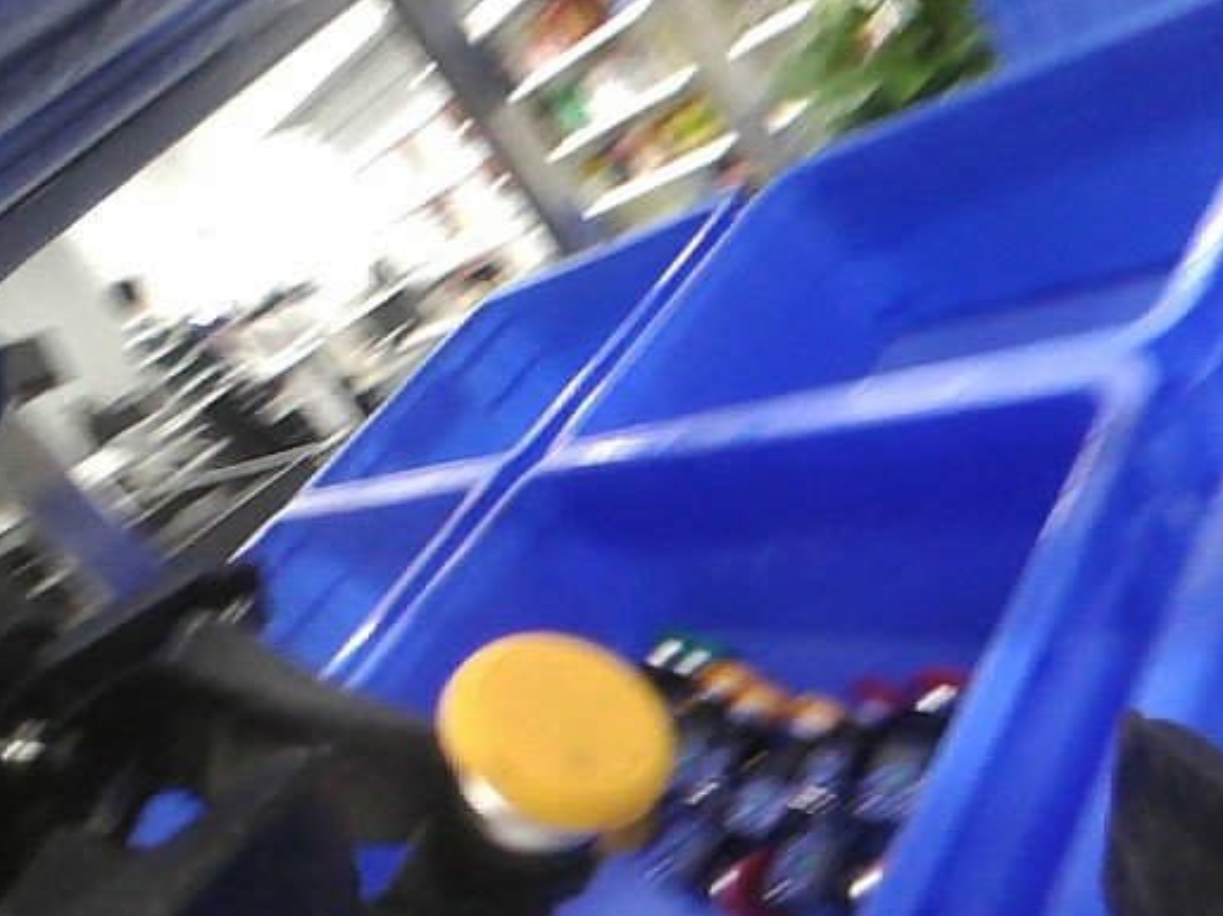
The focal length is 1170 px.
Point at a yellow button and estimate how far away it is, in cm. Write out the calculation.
Pixel: (546, 717)
Endpoints: (465, 662), (658, 796)
Apparent size = √((658 - 465)² + (796 - 662)²) = 235 px
Physical size ≈ 3.9 cm
Depth = focal length · physical size / apparent size = 1170 · 3.9 / 235 = 19.4 cm
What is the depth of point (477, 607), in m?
0.680
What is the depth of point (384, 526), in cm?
91.5
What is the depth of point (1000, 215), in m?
0.794
